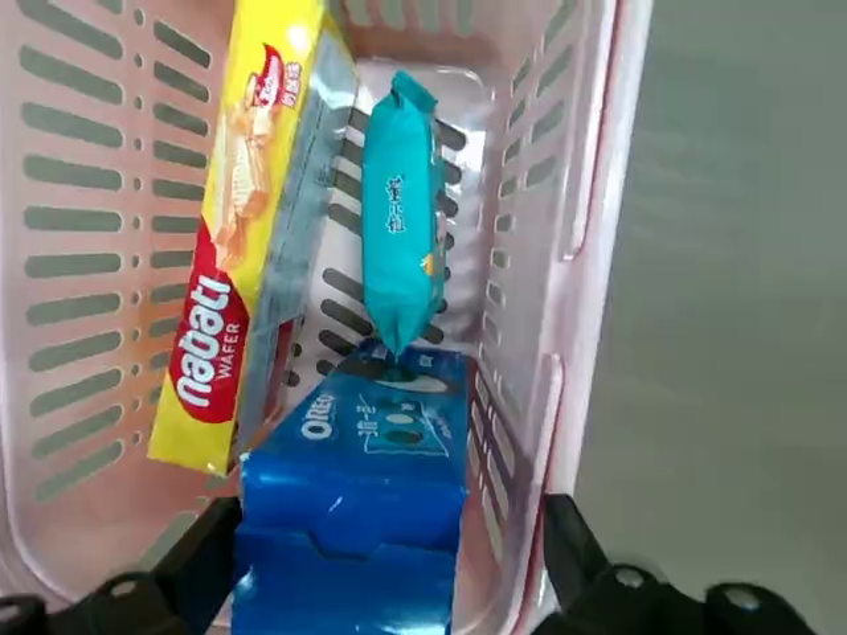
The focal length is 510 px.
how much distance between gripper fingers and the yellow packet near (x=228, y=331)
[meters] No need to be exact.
0.10 m

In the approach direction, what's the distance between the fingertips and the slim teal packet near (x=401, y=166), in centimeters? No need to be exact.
10 cm

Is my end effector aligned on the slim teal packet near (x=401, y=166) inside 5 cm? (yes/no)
no

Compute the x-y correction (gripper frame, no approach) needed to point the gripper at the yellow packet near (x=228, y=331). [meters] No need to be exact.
left 0.07 m / up 0.04 m

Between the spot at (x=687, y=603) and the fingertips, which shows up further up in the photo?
the fingertips

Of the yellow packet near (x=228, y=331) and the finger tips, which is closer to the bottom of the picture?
the finger tips

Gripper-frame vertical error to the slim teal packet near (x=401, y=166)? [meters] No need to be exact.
up 0.12 m

